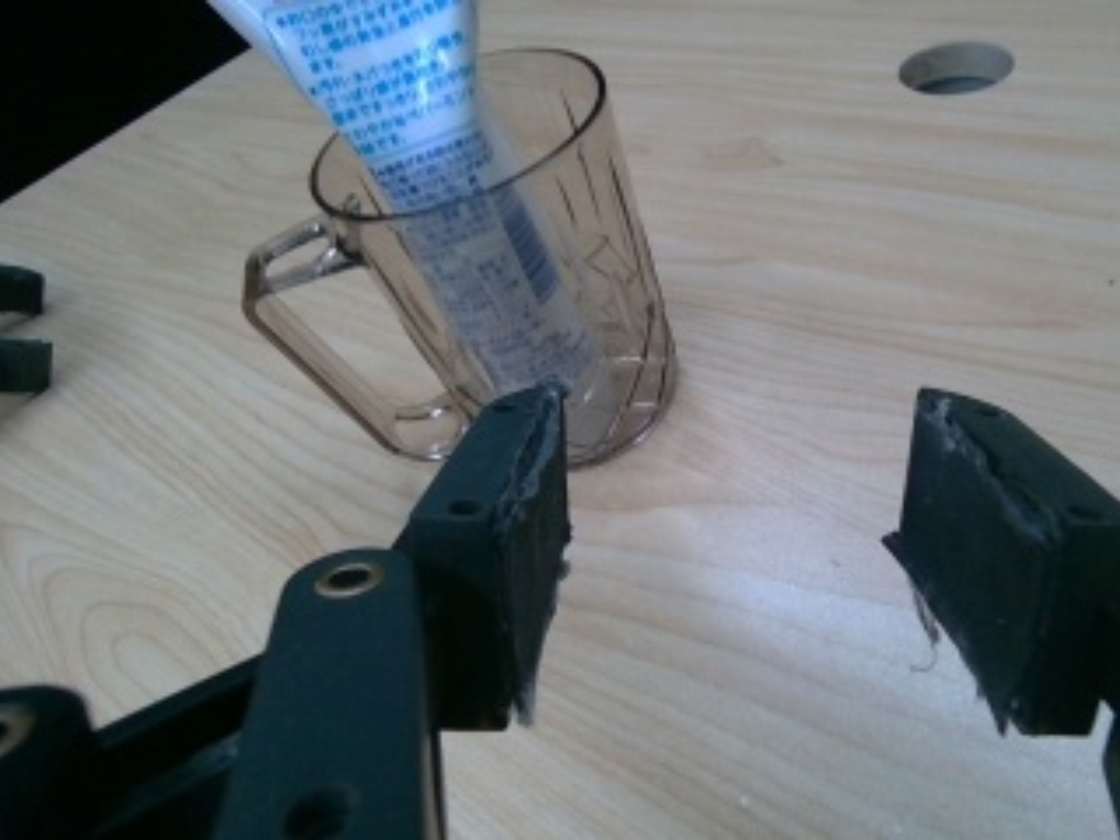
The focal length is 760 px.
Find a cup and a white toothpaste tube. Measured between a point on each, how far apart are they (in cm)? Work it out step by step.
Cup: at (565, 190), depth ≈ 17.5 cm
White toothpaste tube: at (372, 57), depth ≈ 15.5 cm
Difference across the image ≈ 4.3 cm
Depth difference = 17.5 - 15.5 = 2.0 cm
Straight-line distance = sqrt(difference across the image^2 + depth difference^2) = sqrt(4.3^2 + 2.0^2) = 4.7 cm
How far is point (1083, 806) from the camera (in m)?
0.153
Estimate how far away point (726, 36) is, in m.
0.422
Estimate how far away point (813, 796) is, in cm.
16.5
